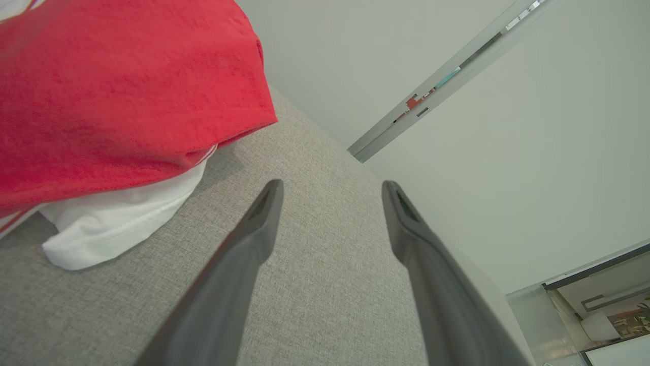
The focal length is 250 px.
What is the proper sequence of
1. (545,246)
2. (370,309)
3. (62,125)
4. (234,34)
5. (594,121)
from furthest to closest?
(545,246)
(594,121)
(370,309)
(234,34)
(62,125)

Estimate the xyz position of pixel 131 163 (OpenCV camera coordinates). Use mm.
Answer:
(-99, -6, 124)

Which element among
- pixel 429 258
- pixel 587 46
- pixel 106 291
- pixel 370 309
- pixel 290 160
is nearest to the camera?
pixel 429 258

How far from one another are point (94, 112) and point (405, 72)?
25.93 inches

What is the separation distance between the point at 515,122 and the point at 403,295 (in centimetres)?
63.8

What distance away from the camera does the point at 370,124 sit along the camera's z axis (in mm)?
729

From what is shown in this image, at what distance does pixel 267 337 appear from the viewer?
17.4 cm

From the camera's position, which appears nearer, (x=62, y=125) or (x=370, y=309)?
(x=62, y=125)

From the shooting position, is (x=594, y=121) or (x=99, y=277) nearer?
(x=99, y=277)

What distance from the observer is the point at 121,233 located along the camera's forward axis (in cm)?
13.4

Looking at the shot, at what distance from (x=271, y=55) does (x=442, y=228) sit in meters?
0.816

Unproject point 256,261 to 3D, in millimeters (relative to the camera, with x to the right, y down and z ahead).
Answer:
(-21, 26, 75)

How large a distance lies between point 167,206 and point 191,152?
0.045 m

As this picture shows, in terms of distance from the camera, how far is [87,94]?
10.9cm

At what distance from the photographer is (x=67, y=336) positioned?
112 mm

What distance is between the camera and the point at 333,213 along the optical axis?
0.299 metres

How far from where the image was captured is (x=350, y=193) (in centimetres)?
35.7

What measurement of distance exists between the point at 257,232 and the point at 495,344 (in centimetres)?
6.5

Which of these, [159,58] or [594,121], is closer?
[159,58]

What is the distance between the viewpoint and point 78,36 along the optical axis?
0.114 m

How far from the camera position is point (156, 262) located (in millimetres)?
153

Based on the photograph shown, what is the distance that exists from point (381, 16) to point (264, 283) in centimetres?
62.4

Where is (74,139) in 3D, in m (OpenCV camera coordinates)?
(-0.114, -0.016, 0.108)
